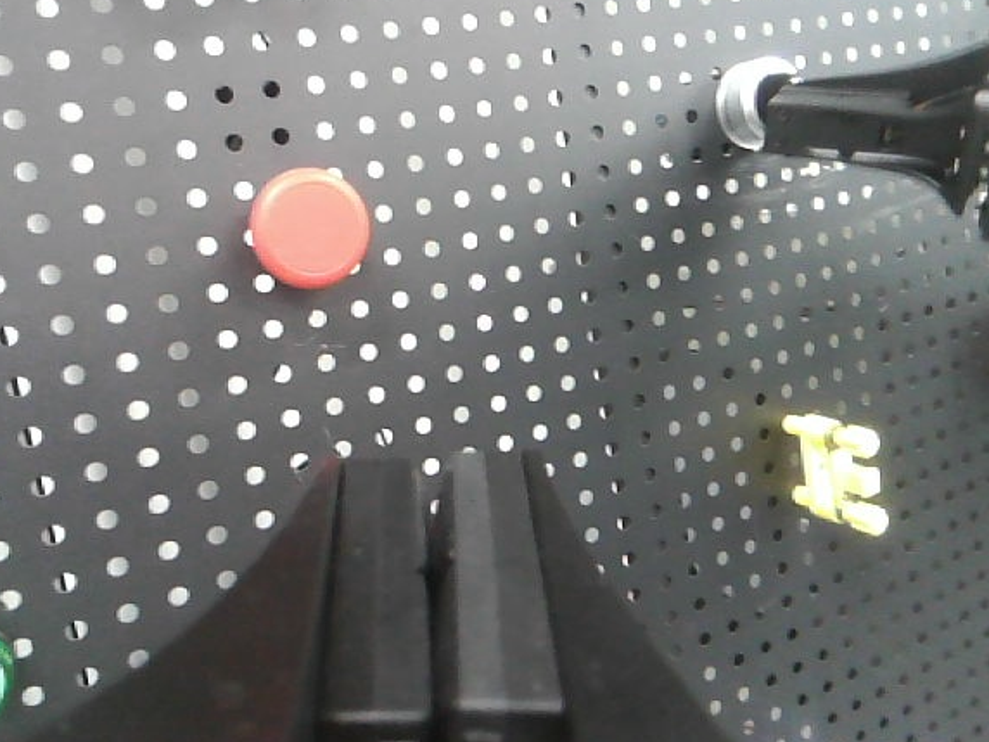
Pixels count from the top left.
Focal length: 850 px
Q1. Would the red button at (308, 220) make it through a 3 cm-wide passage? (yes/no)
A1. no

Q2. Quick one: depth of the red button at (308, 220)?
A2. 27.7 cm

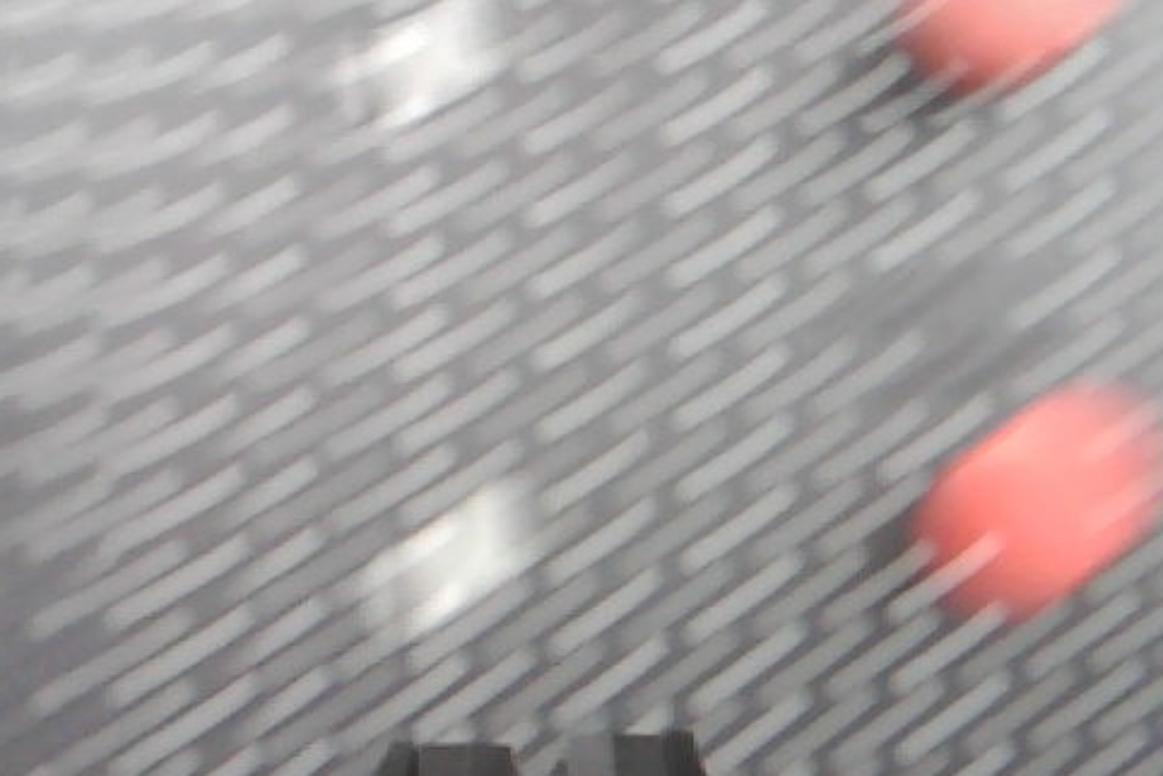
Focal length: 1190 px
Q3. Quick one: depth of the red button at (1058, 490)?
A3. 26.6 cm

